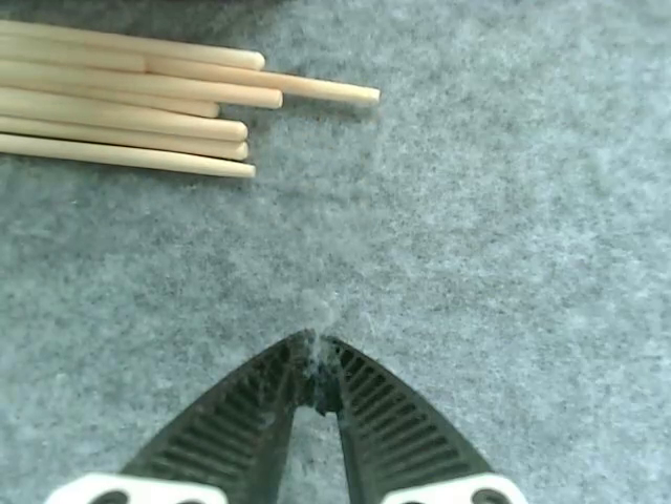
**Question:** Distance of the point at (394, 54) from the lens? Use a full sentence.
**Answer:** The camera sees the point at (394, 54) at a depth of 15.1 cm.

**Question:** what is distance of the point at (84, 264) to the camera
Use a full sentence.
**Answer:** Relative to the camera, the point at (84, 264) sits at a depth of 14.6 cm.

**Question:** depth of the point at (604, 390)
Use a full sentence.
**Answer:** From the lens, the point at (604, 390) is about 13.2 cm away.

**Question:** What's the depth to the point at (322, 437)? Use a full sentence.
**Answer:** Relative to the camera, the point at (322, 437) sits at a depth of 13.3 cm.

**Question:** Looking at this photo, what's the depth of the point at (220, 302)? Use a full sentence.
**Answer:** The depth at the point at (220, 302) is 14.1 cm.

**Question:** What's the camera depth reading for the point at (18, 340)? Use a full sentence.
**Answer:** The distance from the camera to the point at (18, 340) is 14.2 cm.

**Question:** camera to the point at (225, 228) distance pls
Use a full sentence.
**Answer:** The range from the camera to the point at (225, 228) is 14.5 cm.

